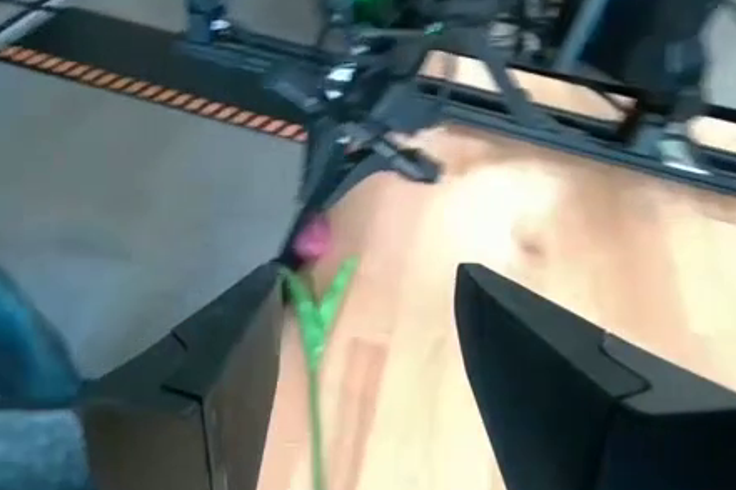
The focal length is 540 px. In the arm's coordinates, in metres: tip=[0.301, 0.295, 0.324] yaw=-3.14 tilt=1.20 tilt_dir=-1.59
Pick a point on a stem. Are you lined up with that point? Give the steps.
Stem: at (312, 379)
Going straight down, the gripper lands: below the picture
Offset right in the picture ≈ 0.004 m
Offset up in the picture ≈ 0.163 m
Picture right, in the arm's axes = (cos(yaw), sin(yaw)) = (cos(-3.14), sin(-3.14)) = (-1.000, -0.002)
Picture up, in the arm's axes = (-sin(yaw), cos(yaw)) = (0.002, -1.000)
Move = offset right × picture right + offset up × picture up = 0.004 × (-1.000, -0.002) + 0.163 × (0.002, -1.000) = (-0.004, -0.163) m
Goal = tip + move = (0.301, 0.295) + (-0.004, -0.163) = (0.297, 0.132) m
Distance to move = √((-0.004)² + (-0.163)²) = 0.163 m
Lined up (within 0.02 m)? 0.163 ≥ 0.02, so no
